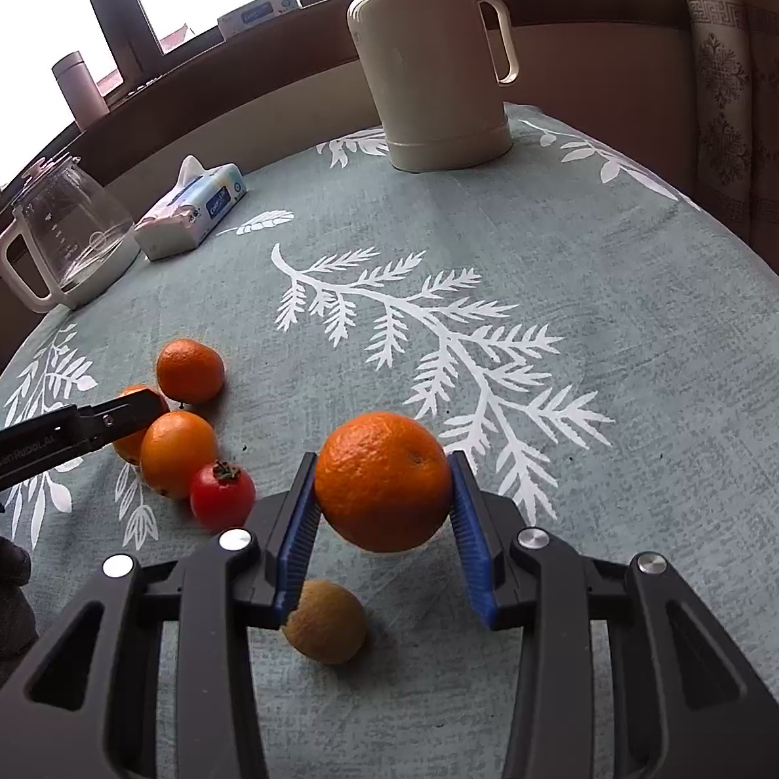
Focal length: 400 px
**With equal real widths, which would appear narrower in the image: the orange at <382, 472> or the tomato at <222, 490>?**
The tomato

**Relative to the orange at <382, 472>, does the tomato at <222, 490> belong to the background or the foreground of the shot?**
The background

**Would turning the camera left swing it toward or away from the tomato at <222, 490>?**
Toward

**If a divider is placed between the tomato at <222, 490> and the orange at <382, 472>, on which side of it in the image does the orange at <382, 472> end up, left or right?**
Right

